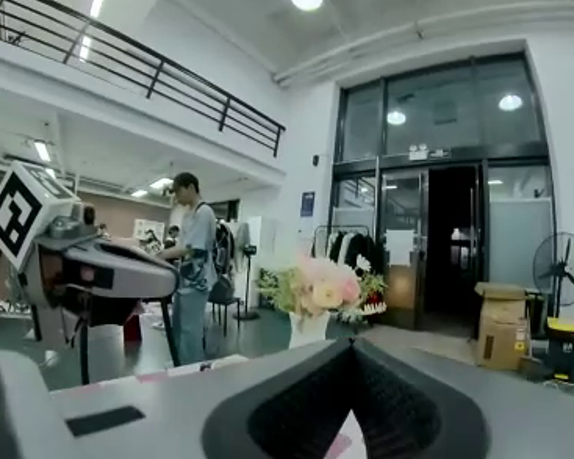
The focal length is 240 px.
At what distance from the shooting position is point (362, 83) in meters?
4.172

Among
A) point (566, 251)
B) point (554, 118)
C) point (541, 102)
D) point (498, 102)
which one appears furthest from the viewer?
point (498, 102)

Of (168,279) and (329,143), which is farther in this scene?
(329,143)

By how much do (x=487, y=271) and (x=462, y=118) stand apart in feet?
7.835

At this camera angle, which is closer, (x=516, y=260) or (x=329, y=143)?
(x=516, y=260)

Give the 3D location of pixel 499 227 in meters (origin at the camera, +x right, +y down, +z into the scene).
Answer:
(2.719, -0.014, 2.274)

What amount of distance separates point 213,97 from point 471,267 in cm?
478.8

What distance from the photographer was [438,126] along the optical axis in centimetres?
305.0

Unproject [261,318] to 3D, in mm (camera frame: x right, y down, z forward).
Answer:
(-422, 1368, 3648)

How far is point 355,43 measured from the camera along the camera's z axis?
11.347 ft

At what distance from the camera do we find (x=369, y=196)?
378.5 centimetres

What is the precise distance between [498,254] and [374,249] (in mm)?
1780

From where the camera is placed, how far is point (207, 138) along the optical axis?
12.037 feet

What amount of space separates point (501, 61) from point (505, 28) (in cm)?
56.1

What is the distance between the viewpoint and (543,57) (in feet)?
5.235

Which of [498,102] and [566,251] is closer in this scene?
[566,251]

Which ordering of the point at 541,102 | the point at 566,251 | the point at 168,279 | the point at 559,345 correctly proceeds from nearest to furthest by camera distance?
1. the point at 168,279
2. the point at 559,345
3. the point at 566,251
4. the point at 541,102

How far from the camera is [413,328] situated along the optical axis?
2938 millimetres

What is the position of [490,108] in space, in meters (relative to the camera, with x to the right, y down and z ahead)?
(2.926, -1.880, 2.458)

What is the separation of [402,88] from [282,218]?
11.055 ft

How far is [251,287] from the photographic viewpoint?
4195 millimetres

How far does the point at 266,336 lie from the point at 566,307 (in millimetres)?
3585

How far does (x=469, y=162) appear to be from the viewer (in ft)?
8.451
